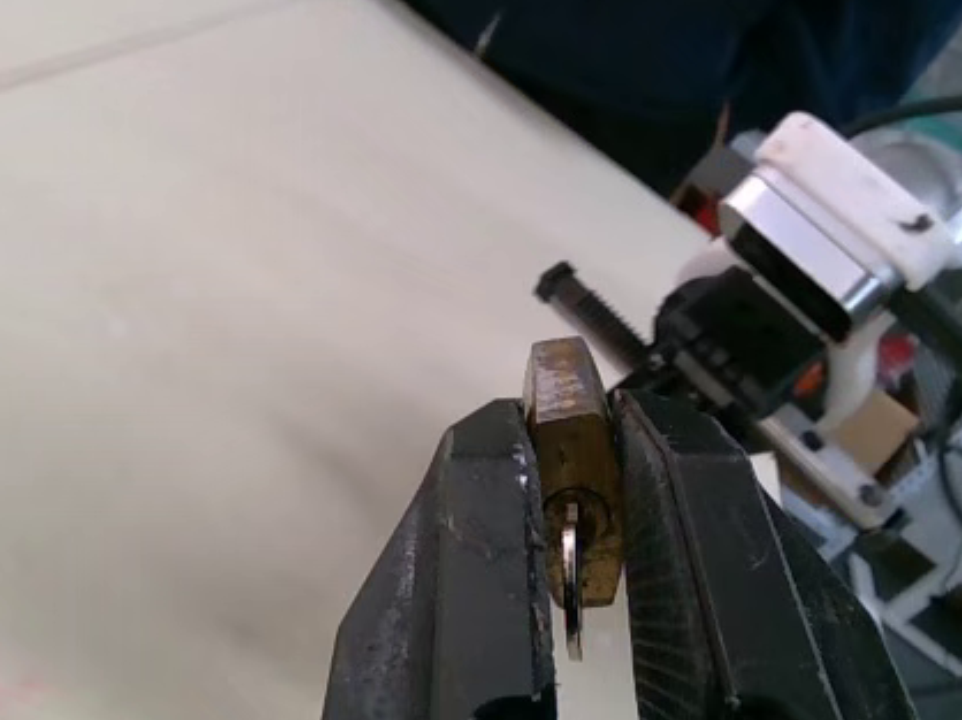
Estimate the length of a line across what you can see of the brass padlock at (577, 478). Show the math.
True size ~ 3.3 cm
Opposite edges: (557, 341), (597, 605)
Size in pixels = sqrt((597 - 557)**2 + (605 - 341)**2) = 267 px
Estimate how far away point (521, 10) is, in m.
0.692
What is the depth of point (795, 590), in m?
0.067
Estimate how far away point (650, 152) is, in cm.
76.0
